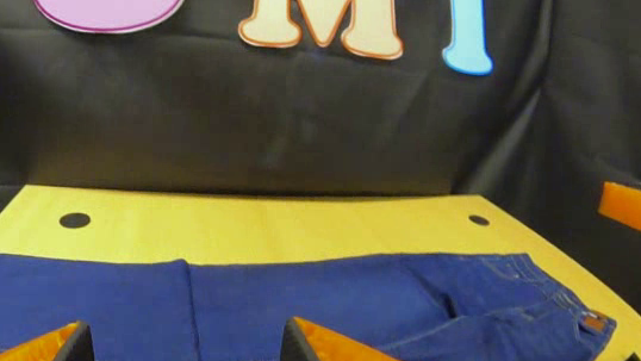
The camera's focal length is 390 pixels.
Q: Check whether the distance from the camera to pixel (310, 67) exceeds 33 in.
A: Nope.
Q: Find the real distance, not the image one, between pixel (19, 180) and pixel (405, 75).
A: About 30.8 in.
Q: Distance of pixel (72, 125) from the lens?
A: Roughly 21.1 in.
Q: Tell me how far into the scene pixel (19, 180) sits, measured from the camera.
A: The camera is 21.4 in from pixel (19, 180).
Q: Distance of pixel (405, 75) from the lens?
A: The depth is 28.4 in.
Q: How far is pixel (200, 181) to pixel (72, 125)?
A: My estimate is 10.3 in.
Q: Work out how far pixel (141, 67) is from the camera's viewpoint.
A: 21.0 in.
